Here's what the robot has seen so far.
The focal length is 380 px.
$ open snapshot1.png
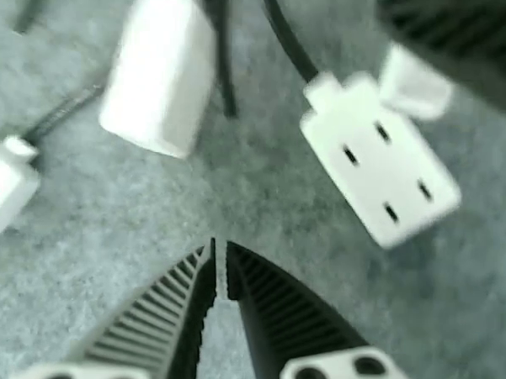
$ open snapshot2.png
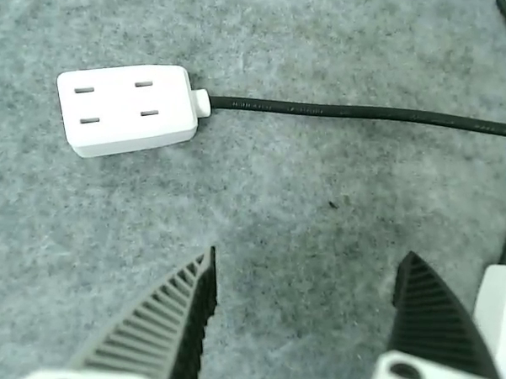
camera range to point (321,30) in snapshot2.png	18.1 centimetres
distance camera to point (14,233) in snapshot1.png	16.5 centimetres
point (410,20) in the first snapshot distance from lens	6.0 centimetres
